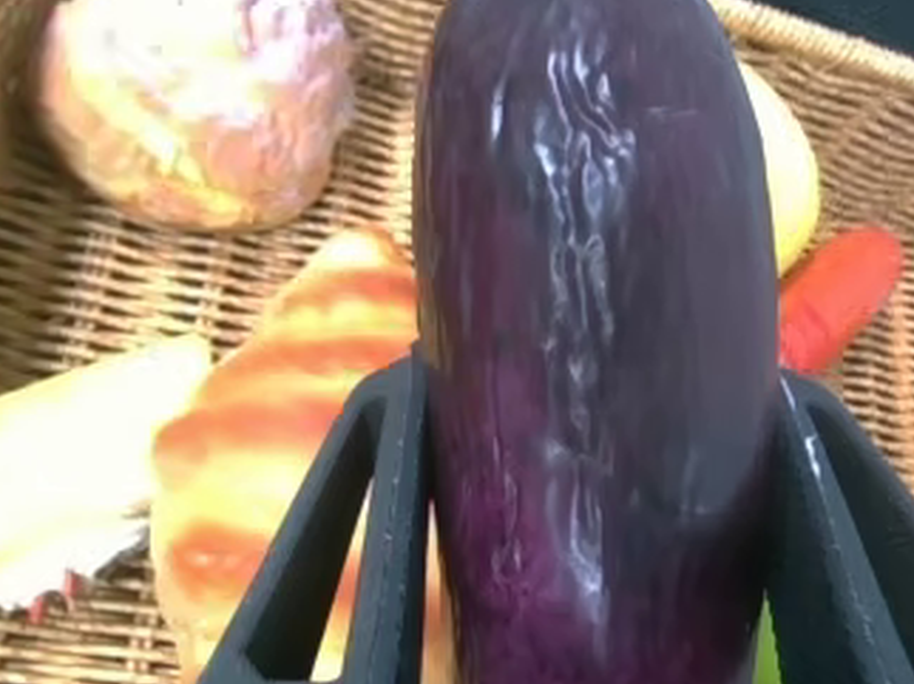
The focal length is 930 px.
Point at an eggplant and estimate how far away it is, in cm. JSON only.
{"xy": [591, 202], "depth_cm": 8.8}
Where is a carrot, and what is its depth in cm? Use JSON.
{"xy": [838, 288], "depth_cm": 27.8}
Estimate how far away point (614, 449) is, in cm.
9.0
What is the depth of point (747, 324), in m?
0.10
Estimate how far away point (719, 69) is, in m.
0.10
